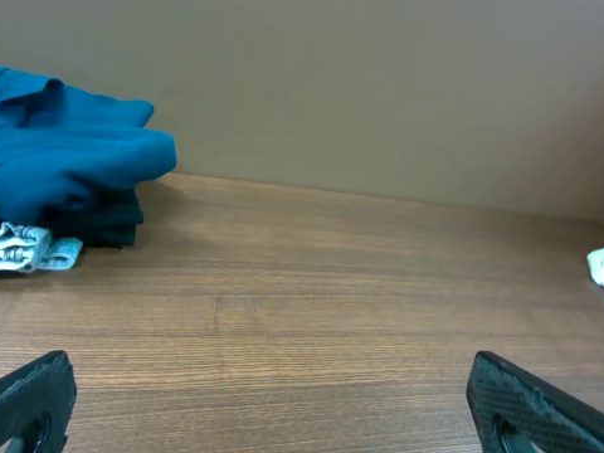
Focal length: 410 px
The distance between the camera and point column 428, row 222 comes out to 67.7 centimeters.
The distance between the camera and point column 164, row 412 comes out to 26.8 centimeters.
The distance between the camera and point column 83, row 432 comes out to 24.1 centimeters.
